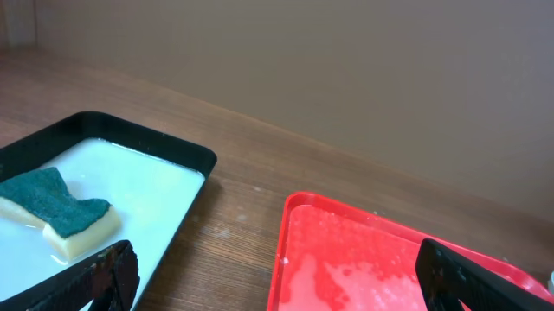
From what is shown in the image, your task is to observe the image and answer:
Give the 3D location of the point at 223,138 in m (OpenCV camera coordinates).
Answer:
(-0.094, -0.031, 0.492)

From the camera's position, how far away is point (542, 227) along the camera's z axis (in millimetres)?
633

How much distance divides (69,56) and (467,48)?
30.19 inches

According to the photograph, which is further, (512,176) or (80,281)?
(512,176)

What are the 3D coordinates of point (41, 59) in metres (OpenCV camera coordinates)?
(-0.443, -0.183, 0.521)

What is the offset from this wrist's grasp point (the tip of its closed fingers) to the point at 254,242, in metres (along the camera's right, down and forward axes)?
(-0.026, 0.064, 0.225)

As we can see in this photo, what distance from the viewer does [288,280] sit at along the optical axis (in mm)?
289

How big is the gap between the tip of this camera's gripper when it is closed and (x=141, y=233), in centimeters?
22.9

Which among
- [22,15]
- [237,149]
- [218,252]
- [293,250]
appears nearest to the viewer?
[218,252]

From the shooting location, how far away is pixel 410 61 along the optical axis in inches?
20.37

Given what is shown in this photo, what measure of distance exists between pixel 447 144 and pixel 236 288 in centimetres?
53.7

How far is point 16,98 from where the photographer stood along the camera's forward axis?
0.40 meters

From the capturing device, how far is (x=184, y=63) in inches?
22.28

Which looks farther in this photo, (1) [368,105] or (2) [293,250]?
(1) [368,105]

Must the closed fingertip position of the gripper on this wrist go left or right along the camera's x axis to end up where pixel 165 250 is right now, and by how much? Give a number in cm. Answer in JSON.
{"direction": "left", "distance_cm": 9.6}

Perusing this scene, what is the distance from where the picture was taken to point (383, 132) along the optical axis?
0.60 meters

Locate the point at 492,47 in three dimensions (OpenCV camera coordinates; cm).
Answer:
(37.8, -19.3, 48.9)

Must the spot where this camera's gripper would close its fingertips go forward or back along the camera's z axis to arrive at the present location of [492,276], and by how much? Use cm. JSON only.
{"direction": "back", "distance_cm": 2.7}

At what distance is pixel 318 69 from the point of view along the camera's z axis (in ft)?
1.79

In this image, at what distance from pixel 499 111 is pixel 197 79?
60.4cm

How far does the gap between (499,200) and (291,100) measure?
1.767 feet

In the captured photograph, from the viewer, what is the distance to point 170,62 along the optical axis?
1.864ft

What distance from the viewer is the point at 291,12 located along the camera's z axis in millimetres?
498

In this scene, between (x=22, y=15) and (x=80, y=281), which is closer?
(x=80, y=281)

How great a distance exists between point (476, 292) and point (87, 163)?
1.250 ft

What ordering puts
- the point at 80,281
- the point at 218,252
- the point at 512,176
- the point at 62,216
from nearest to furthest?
the point at 80,281 → the point at 62,216 → the point at 218,252 → the point at 512,176

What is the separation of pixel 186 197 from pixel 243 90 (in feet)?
1.01
